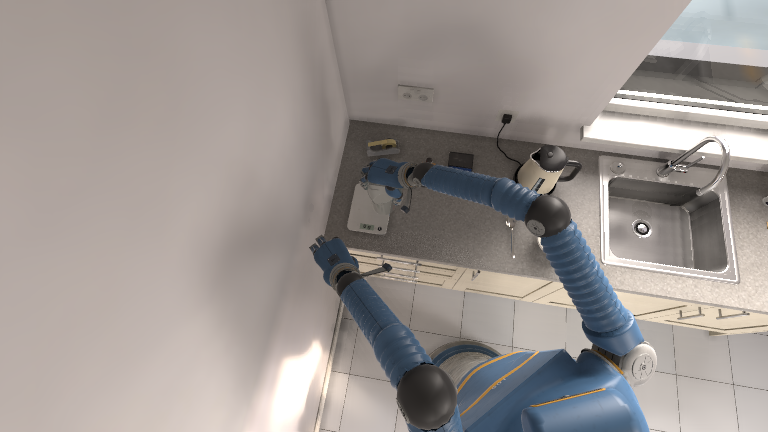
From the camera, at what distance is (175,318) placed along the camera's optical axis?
70.5 centimetres

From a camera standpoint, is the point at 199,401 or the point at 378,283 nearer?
the point at 199,401

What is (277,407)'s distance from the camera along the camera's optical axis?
4.653 ft

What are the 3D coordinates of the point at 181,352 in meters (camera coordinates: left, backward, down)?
(0.375, -0.741, 0.253)

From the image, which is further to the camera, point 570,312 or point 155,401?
point 570,312

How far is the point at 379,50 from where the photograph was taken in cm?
144.9

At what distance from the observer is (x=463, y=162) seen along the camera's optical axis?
179.9 cm

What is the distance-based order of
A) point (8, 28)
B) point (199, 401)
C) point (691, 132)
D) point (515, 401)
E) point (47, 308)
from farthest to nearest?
1. point (691, 132)
2. point (515, 401)
3. point (199, 401)
4. point (47, 308)
5. point (8, 28)

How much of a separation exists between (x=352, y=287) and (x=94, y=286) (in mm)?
586

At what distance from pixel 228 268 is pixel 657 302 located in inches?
75.69

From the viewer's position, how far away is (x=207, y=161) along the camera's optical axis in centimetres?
73.4

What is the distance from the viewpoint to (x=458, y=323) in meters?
2.438

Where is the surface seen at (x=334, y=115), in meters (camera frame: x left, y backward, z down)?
(0.201, -1.622, -0.407)

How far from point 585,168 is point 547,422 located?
130.2cm

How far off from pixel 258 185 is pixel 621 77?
1.259 metres

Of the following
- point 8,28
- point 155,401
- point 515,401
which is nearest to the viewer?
point 8,28

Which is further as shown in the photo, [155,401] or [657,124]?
[657,124]

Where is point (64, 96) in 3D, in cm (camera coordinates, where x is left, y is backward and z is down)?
(34.6, -43.4, -13.0)

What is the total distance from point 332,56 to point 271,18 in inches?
22.51

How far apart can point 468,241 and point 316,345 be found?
34.98 inches

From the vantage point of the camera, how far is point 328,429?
226.1cm

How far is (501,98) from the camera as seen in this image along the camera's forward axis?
5.192 feet

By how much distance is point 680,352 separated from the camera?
234.1cm
